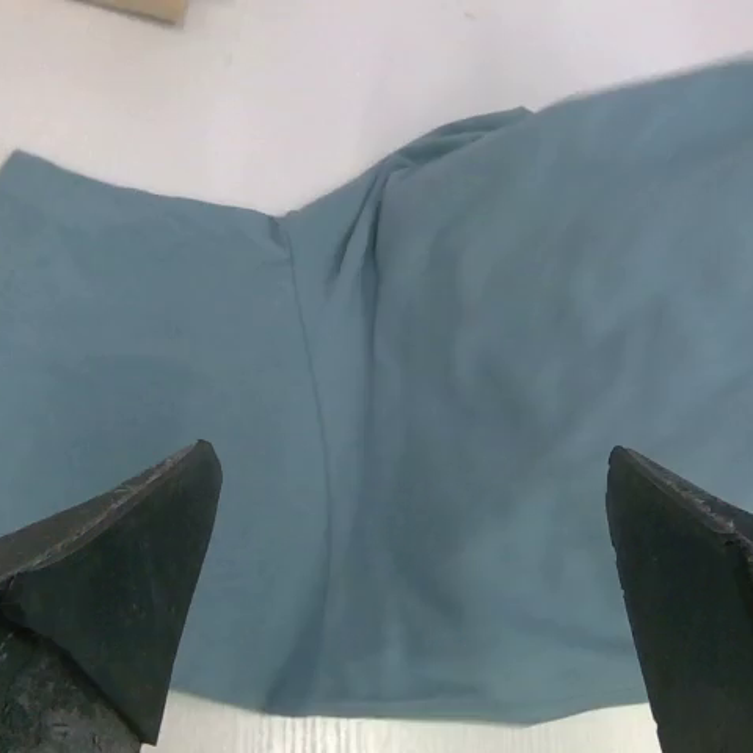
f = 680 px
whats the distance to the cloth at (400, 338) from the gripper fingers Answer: 181 mm
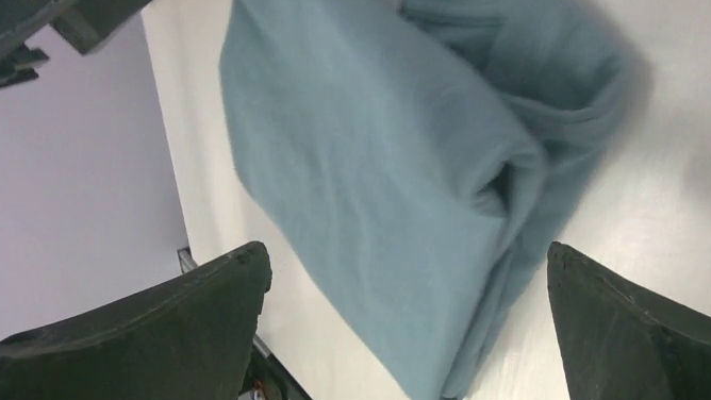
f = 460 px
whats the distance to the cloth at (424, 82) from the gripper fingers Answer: 77 mm
